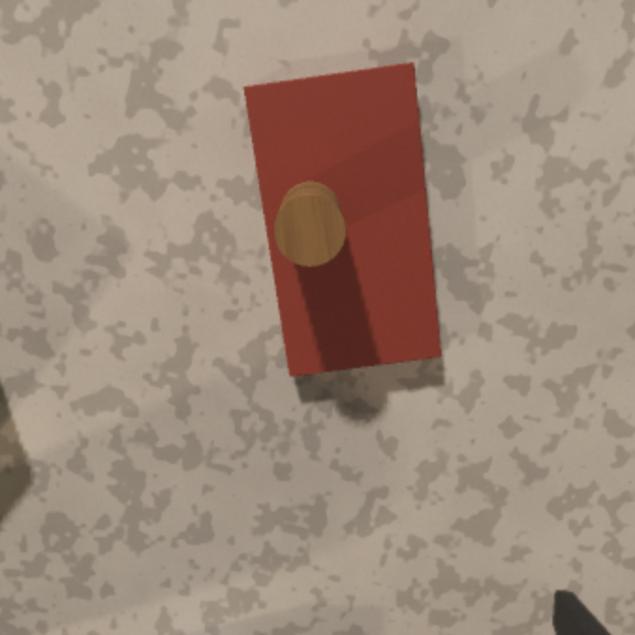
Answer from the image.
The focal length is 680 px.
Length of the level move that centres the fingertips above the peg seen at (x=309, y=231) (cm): 4.7
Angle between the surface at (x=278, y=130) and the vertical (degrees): 90
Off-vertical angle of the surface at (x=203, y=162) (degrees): 90
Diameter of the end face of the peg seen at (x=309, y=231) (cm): 1.9
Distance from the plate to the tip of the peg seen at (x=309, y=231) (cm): 4.0
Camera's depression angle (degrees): 74
